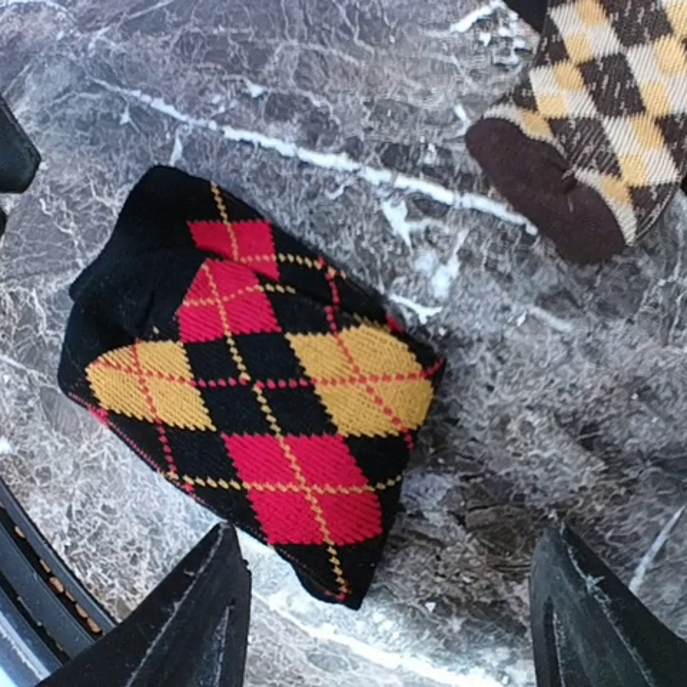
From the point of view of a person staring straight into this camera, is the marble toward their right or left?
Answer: left
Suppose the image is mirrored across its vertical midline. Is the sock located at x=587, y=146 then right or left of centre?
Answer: left
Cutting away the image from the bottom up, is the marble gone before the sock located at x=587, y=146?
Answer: yes
